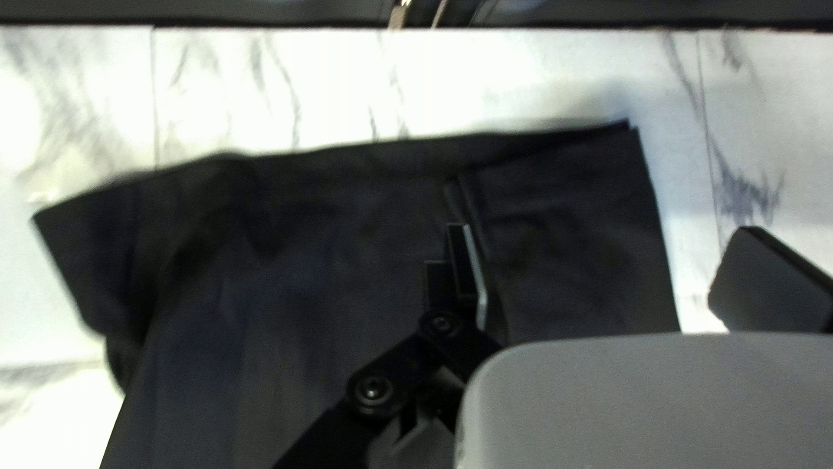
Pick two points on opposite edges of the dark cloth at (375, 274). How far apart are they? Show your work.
True size ≈ 28.5 cm
Opposite edges: (108, 348), (654, 199)
Size in the image = √((654 - 108)² + (348 - 199)²) = 566 px
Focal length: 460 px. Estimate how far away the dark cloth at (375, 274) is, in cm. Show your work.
Distance from the camera = focal length × true size / size in the image = 460 × 28.5 / 566 = 23.2 cm
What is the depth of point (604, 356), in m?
0.074
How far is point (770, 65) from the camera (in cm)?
28.2
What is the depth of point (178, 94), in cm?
22.3
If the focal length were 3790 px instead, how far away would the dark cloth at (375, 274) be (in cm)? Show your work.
Distance from the camera = focal length × true size / size in the image = 3790 × 28.5 / 566 = 190.8 cm
